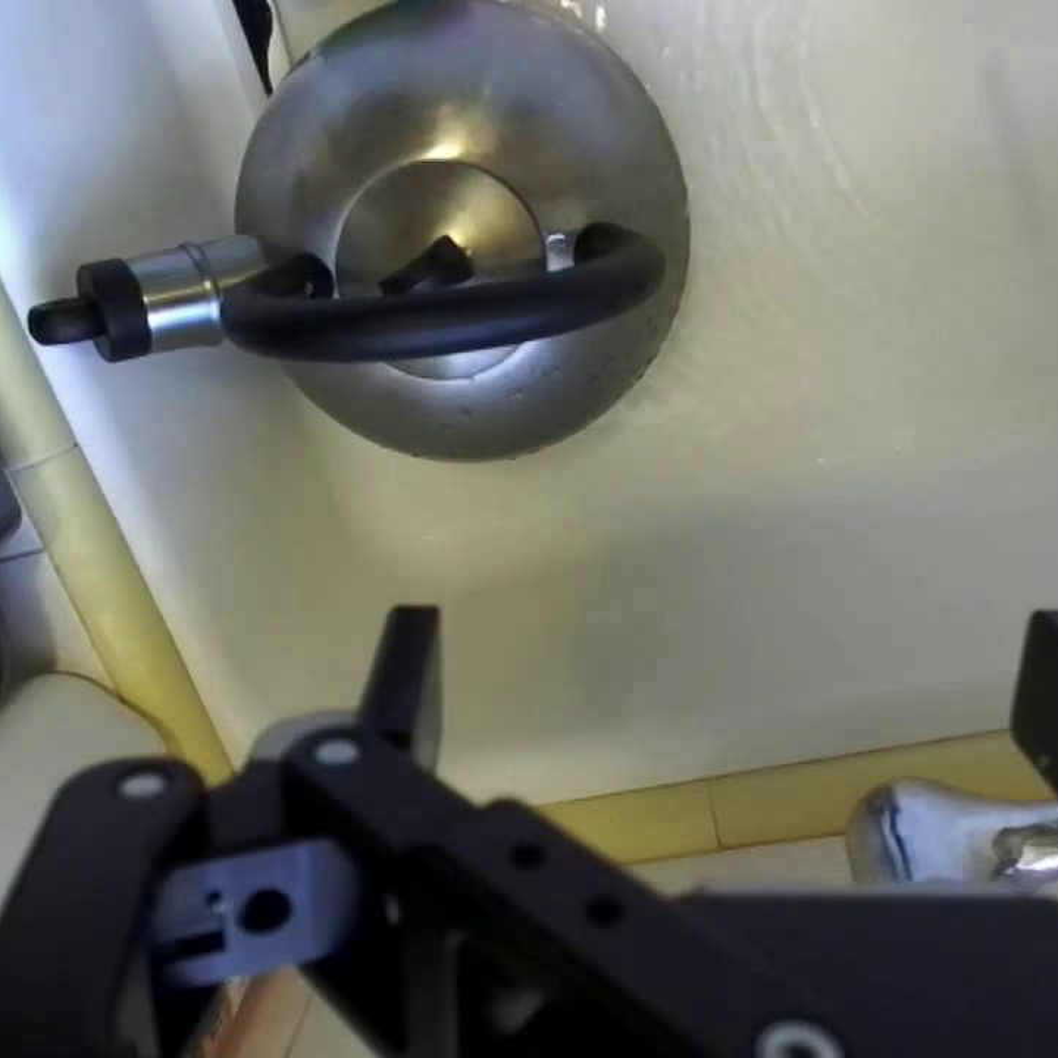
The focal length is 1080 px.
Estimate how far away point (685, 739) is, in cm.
43.0
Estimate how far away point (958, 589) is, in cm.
45.7
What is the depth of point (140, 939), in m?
0.088
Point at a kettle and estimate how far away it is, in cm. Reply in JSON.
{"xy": [453, 259], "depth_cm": 35.6}
